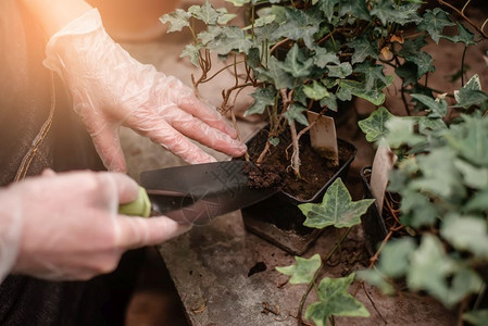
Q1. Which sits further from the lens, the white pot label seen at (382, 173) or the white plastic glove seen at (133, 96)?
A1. the white plastic glove

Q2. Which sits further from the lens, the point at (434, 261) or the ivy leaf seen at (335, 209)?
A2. the ivy leaf seen at (335, 209)

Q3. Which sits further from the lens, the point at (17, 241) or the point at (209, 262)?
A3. the point at (209, 262)

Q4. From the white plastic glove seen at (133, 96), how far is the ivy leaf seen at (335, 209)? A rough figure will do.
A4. It's about 251 mm.

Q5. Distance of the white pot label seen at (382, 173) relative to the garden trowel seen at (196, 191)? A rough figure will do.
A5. Straight line: 172 mm.

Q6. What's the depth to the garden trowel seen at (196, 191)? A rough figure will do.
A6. The camera is 577 mm from the garden trowel seen at (196, 191).

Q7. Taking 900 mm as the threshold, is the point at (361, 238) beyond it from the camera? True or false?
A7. false

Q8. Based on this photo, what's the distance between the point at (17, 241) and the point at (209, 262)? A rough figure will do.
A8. It's about 228 mm.

